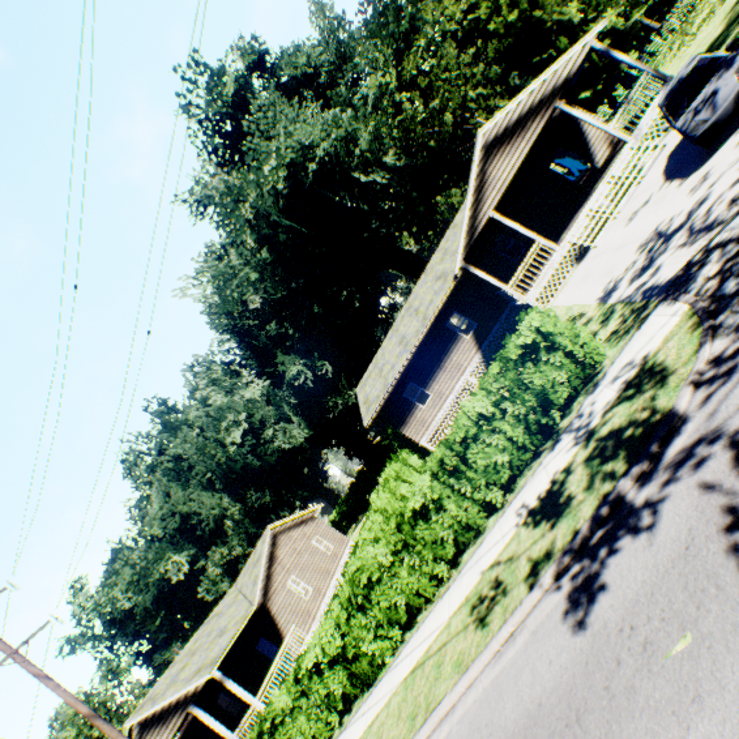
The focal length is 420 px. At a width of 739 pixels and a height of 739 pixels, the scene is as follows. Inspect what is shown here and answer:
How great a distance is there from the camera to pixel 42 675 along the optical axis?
10.9 metres

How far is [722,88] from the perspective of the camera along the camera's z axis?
10599mm

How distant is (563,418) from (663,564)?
18.4 feet

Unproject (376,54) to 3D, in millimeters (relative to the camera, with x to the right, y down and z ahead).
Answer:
(575, -29310, 39213)

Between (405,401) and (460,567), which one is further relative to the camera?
(405,401)

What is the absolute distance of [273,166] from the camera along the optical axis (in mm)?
34515

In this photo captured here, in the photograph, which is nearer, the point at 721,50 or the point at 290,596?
the point at 721,50

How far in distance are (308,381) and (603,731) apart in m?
34.8

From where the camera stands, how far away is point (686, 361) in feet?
22.5

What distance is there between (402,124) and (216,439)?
147 ft

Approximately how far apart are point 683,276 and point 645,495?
527 centimetres

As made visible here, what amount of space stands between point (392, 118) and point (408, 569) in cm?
3521

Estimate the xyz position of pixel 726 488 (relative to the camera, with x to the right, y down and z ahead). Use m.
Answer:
(4.07, 1.37, 4.90)

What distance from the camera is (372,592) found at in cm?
1164

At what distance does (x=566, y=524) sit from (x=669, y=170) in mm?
13215

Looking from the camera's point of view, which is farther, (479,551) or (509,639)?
(479,551)

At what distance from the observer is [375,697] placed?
1101 centimetres

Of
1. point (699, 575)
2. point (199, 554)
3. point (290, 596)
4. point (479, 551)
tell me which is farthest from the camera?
point (199, 554)

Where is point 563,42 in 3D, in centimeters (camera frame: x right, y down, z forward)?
(1563, -2649, 3469)

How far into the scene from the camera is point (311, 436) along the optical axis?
46.3 meters

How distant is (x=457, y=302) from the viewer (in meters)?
24.9

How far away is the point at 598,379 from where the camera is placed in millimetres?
9566

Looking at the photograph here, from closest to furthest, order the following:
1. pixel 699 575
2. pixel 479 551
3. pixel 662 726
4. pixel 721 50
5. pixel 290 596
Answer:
pixel 662 726 → pixel 699 575 → pixel 479 551 → pixel 721 50 → pixel 290 596
